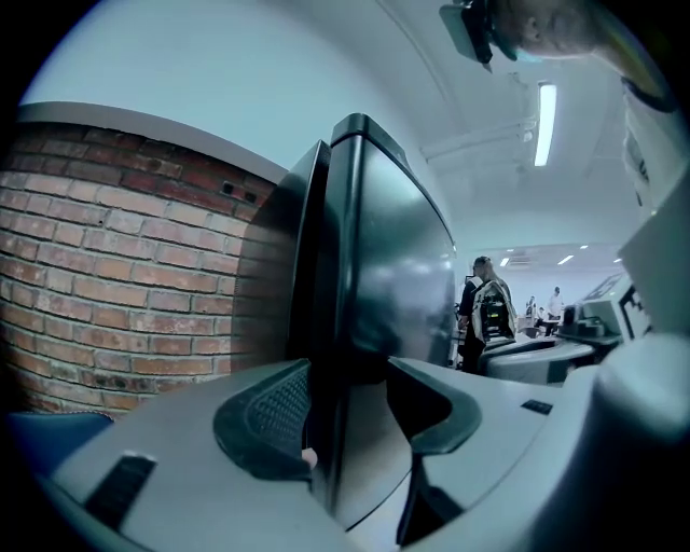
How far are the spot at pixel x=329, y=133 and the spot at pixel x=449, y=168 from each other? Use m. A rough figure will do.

2.38 m

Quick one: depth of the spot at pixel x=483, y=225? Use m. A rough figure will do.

2.41 m

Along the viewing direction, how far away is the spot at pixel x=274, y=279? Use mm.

126 mm

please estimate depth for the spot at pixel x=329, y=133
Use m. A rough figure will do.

0.54 m

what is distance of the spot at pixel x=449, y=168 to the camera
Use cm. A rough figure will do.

195 cm

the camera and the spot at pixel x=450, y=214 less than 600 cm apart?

Yes

